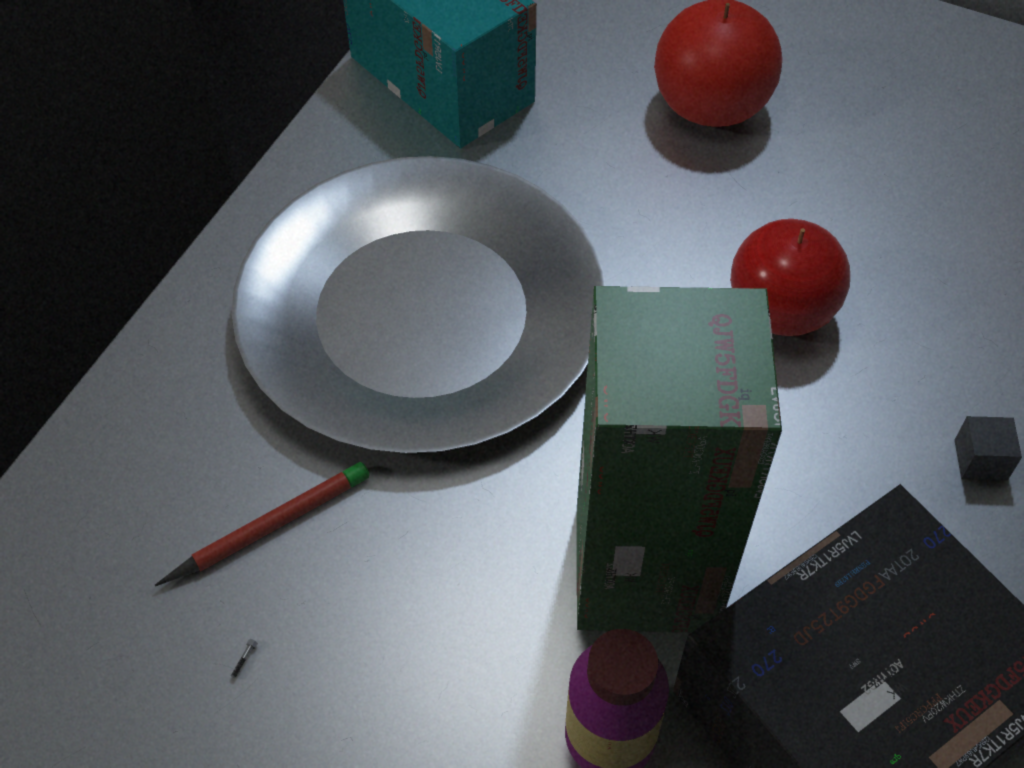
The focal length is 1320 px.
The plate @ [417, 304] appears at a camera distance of 78.4 centimeters.
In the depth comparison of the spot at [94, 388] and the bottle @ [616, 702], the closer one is the bottle @ [616, 702].
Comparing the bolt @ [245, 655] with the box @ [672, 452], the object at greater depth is the bolt.
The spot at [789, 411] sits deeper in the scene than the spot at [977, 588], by 13.7 centimeters.
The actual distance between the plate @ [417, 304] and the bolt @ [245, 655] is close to 23.4 centimeters.
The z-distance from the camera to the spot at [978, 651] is 59.1 centimeters.
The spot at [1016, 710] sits 57.5 centimeters from the camera.
